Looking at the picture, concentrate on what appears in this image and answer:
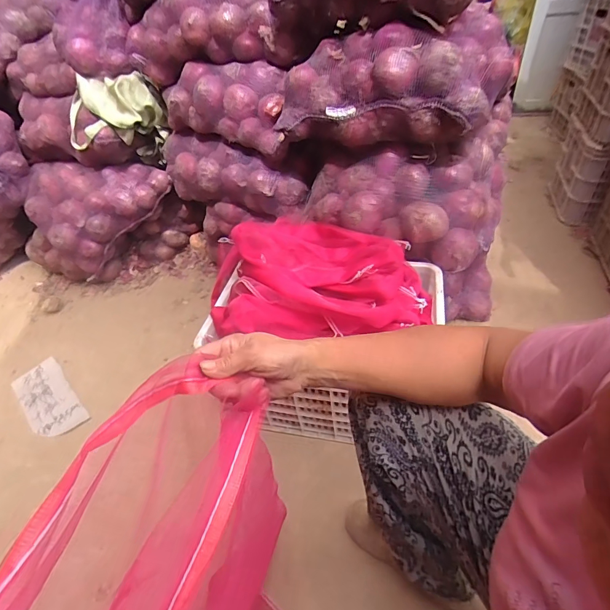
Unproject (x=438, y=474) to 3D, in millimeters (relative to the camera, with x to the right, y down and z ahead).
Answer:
(159, 201, 456)

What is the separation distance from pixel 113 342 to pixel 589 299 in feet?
4.913

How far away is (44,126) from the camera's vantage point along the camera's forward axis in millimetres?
1227

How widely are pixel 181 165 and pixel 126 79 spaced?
0.908 ft

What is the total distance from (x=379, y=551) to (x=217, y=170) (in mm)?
1006

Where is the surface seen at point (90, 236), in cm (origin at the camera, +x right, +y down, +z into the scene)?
(-70.4, -22.5, 125.6)

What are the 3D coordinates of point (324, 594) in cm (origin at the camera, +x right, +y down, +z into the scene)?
(3.7, 53.6, 70.8)

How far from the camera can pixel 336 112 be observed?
32.25 inches

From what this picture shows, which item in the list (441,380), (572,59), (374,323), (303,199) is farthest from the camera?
(572,59)

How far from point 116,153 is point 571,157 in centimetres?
154.8

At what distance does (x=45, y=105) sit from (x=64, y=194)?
0.991 ft

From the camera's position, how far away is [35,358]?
1.211 meters

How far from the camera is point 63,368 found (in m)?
1.178

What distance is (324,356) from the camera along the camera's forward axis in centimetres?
42.0

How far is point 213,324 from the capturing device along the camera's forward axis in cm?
84.6

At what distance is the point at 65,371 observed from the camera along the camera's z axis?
3.839 ft

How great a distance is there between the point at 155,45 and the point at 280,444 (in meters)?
1.068

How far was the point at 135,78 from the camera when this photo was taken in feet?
3.649

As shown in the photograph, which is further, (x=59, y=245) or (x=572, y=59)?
(x=572, y=59)

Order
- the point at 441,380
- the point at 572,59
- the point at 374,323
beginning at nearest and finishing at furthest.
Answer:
1. the point at 441,380
2. the point at 374,323
3. the point at 572,59

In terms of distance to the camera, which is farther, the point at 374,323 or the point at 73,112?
the point at 73,112

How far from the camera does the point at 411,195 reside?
87.1 centimetres

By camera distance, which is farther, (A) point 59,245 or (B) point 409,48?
(A) point 59,245
